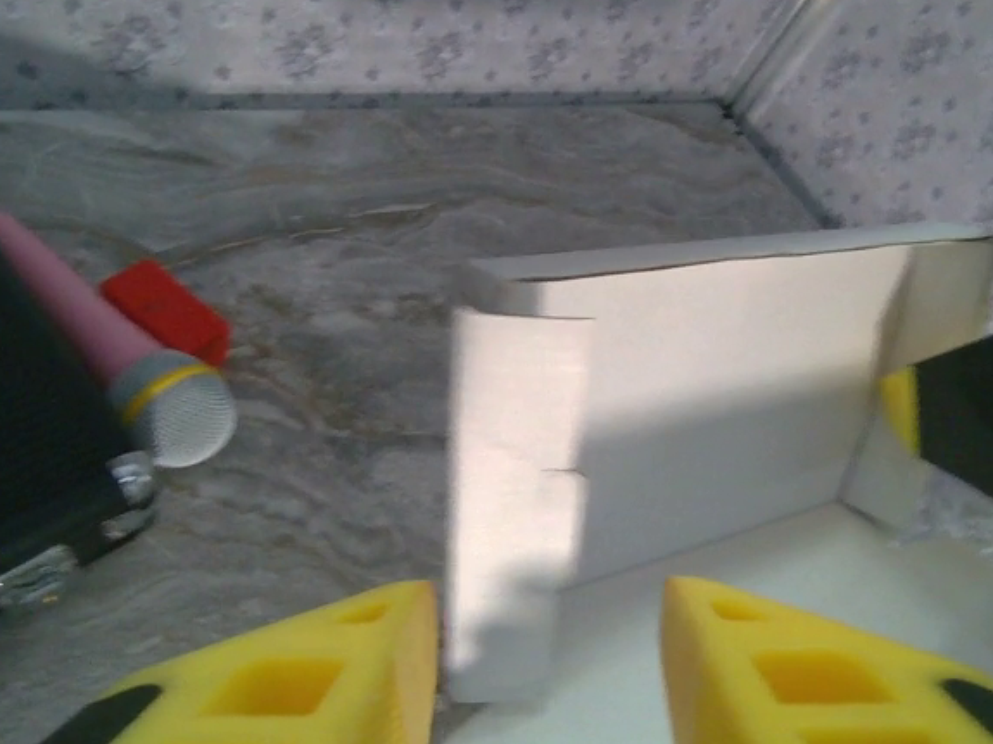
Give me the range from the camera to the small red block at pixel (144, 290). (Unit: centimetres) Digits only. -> 35.0
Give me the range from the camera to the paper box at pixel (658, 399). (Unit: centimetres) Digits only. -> 22.5
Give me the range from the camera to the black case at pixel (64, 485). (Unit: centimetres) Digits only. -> 25.4
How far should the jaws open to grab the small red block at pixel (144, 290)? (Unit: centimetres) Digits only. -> 3.1
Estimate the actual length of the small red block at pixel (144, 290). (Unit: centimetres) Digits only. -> 6.7
